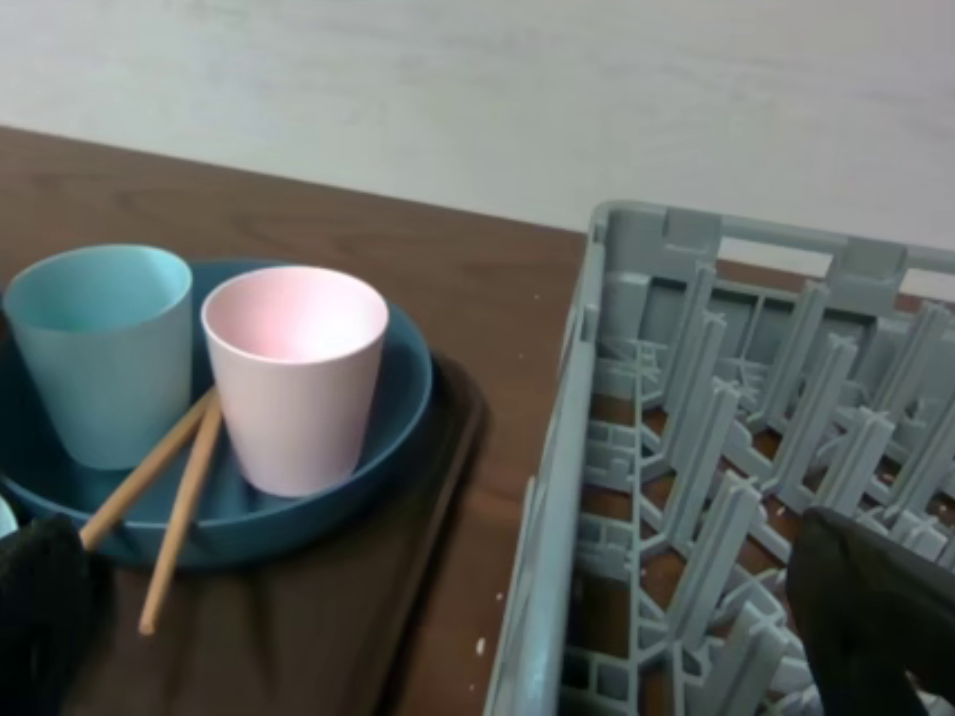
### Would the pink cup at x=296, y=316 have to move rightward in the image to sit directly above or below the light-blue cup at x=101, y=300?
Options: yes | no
no

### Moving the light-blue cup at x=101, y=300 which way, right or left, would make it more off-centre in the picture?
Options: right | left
left

